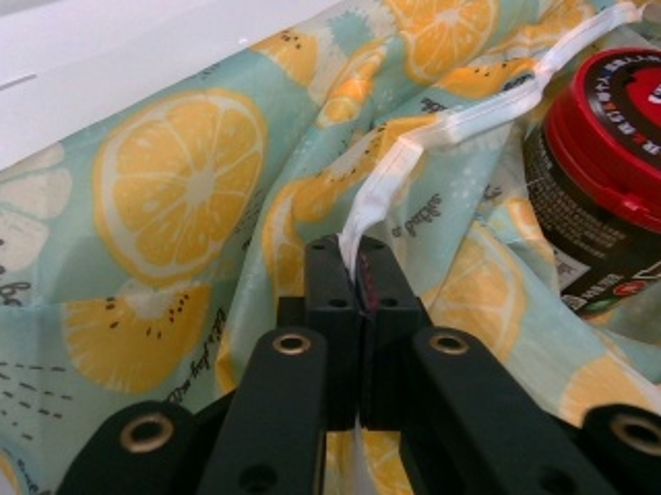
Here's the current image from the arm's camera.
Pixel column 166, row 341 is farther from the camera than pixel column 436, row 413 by 46 mm.
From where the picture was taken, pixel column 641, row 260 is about 139 mm away.
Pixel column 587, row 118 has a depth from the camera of 128 mm.
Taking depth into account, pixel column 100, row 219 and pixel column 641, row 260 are 149 mm apart.
